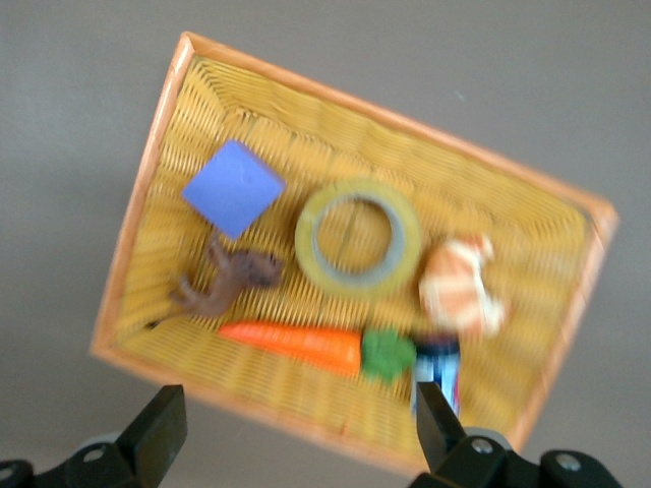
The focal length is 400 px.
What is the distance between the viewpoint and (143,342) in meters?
0.356

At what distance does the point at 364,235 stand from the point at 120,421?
32.2cm

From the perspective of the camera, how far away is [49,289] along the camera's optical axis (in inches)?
15.56

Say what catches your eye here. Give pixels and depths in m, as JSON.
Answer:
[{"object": "yellow tray", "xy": [155, 137], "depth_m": 0.309}]

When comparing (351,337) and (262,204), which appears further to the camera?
(351,337)

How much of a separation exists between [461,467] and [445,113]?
1.151 ft

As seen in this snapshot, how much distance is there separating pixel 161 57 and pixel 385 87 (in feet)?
0.711

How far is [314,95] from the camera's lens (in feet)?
1.024

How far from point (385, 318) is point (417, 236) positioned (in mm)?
92

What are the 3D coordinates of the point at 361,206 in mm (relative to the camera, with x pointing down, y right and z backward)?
(-38, 33, -389)

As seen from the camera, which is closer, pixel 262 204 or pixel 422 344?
pixel 262 204

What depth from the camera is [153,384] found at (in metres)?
0.407

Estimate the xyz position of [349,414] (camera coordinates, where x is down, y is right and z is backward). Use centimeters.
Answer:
(16.1, 2.1, -37.5)

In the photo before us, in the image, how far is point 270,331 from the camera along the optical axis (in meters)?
0.380

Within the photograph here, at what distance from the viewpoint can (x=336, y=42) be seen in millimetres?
375

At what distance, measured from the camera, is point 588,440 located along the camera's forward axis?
0.422 metres

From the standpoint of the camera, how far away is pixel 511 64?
379mm

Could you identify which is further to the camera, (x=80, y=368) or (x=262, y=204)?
(x=80, y=368)
